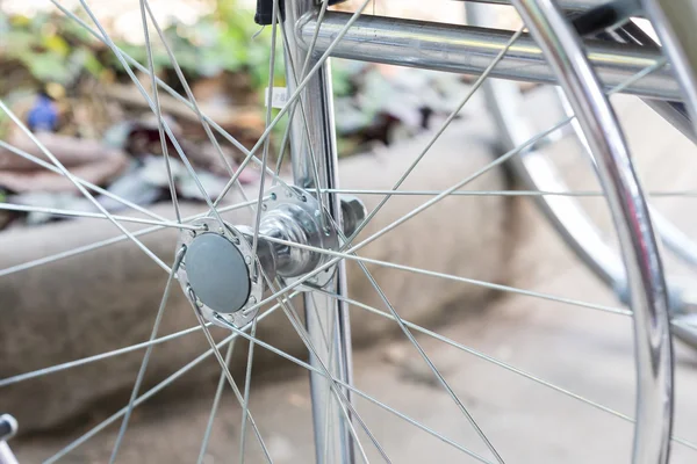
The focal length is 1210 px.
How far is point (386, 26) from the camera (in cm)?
61.7
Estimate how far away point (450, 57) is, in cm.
60.0
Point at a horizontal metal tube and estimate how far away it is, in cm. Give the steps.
Location: (478, 50)
Endpoints: (296, 29), (673, 78)
Size in pixels = √((673 - 296)² + (78 - 29)²) = 380 px
Real size ≈ 18.7 cm
Distance = focal length × real size / size in pixels = 1210 × 18.7 / 380 = 59.5 cm
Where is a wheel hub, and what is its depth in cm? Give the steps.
Location: (244, 272)
Endpoints: (184, 290), (360, 202)
Size in pixels = √((360 - 184)² + (290 - 202)²) = 197 px
Real size ≈ 10.6 cm
Distance = focal length × real size / size in pixels = 1210 × 10.6 / 197 = 65.1 cm
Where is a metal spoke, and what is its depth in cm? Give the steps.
Location: (451, 277)
Endpoints: (263, 236), (629, 312)
Size in pixels = √((629 - 263)² + (312 - 236)²) = 374 px
Real size ≈ 20.2 cm
Distance = focal length × real size / size in pixels = 1210 × 20.2 / 374 = 65.4 cm
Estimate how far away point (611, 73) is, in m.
0.56
